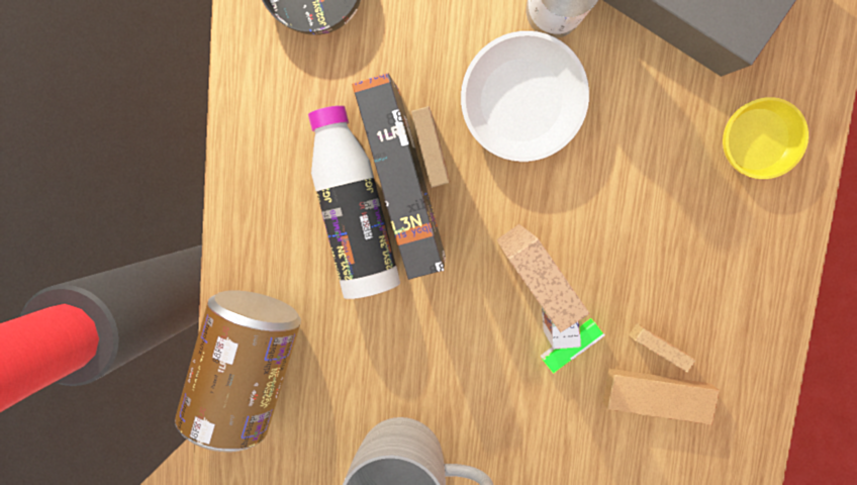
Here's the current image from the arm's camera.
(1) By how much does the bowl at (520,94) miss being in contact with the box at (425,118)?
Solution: ~0.9 inches.
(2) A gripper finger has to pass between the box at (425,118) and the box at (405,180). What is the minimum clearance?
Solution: ~0.3 inches.
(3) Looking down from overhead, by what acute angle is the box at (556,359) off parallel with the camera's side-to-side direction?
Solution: ~39 deg.
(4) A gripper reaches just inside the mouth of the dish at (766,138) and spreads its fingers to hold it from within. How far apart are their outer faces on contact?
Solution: ~2.3 inches.
